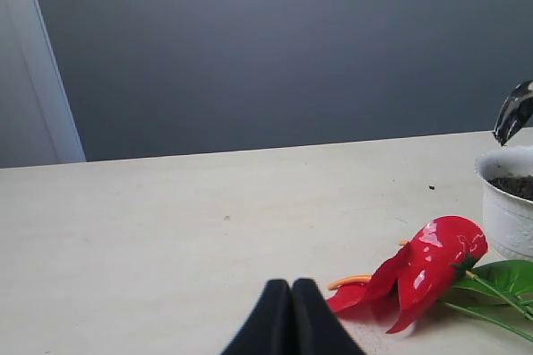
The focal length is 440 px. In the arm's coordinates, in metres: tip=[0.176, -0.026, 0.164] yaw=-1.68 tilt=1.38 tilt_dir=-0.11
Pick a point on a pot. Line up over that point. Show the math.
Pot: at (528, 215)
Where the gripper would land: below the picture
Error right in the picture ≈ 0.216 m
Error up in the picture ≈ 0.246 m
Picture right, in the arm's axes = (cos(yaw), sin(yaw)) = (cos(-1.68), sin(-1.68)) = (-0.109, -0.994)
Picture up, in the arm's axes = (-sin(yaw), cos(yaw)) = (0.994, -0.109)
Move = error right · picture right + error up · picture up = 0.216 · (-0.109, -0.994) + 0.246 · (0.994, -0.109) = (0.221, -0.242) m
New position = tip + move = (0.176, -0.026) + (0.221, -0.242) = (0.397, -0.268) m
Length of the move = √(0.221² + (-0.242)²) = 0.328 m
Already lined up (within 0.02 m)? 0.328 ≥ 0.02, so no
